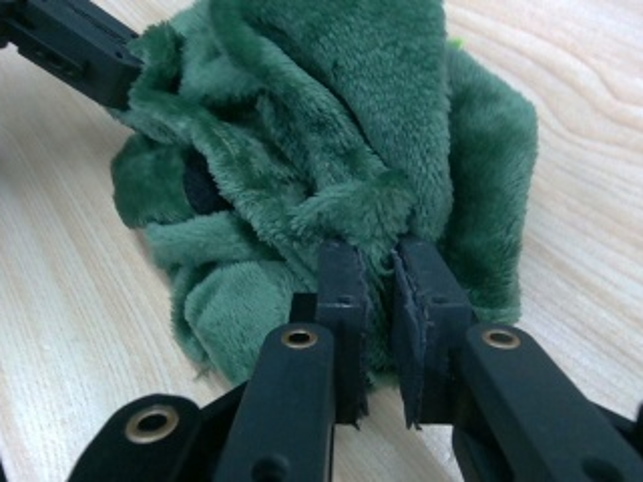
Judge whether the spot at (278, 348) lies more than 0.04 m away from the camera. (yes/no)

Yes.

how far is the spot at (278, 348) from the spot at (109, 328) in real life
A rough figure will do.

About 0.12 m.

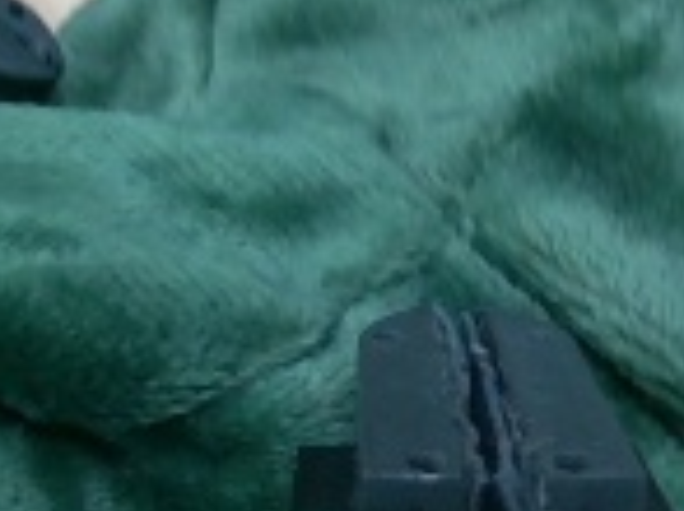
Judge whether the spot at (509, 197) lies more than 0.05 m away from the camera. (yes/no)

Yes.

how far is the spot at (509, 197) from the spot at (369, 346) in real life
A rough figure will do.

About 0.03 m.

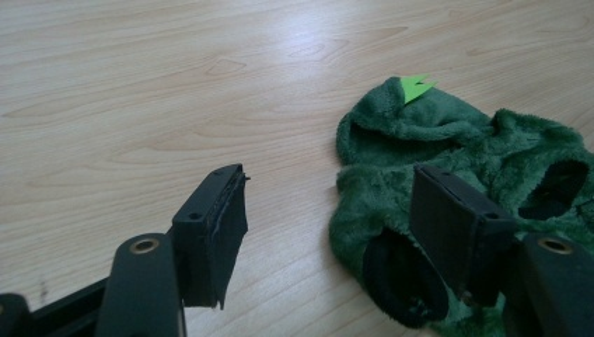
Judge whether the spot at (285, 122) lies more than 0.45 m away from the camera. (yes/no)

No.

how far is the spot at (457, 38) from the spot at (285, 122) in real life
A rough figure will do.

About 0.21 m.

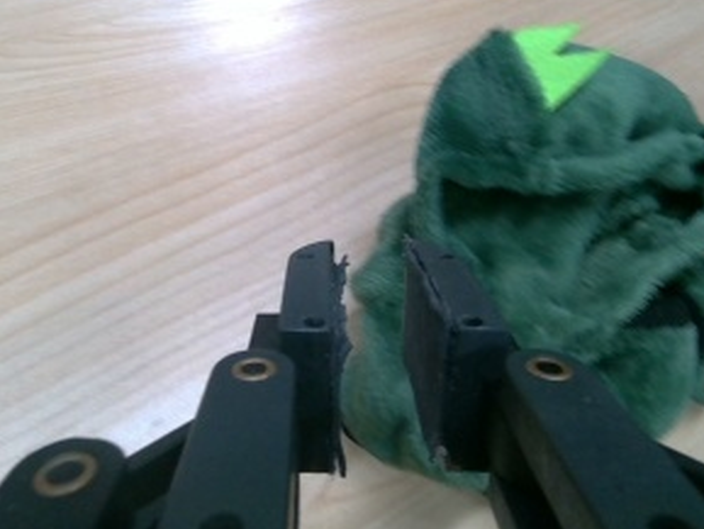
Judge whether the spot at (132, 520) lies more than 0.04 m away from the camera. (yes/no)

Yes.

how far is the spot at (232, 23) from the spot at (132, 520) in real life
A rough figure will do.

About 0.26 m.

